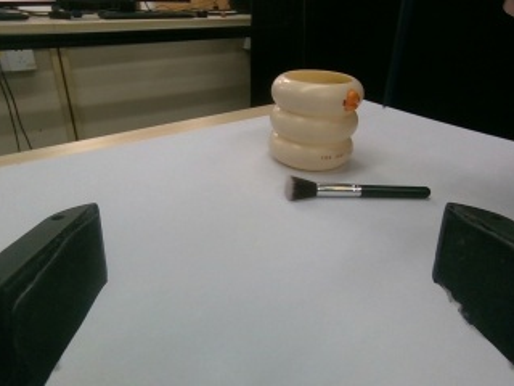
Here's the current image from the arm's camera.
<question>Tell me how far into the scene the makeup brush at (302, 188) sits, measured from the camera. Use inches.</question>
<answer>13.7</answer>
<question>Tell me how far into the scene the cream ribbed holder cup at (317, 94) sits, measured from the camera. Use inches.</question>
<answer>14.1</answer>
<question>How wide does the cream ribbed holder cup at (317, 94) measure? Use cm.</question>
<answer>9.6</answer>
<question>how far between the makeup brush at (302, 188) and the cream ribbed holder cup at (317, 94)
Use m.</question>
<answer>0.100</answer>
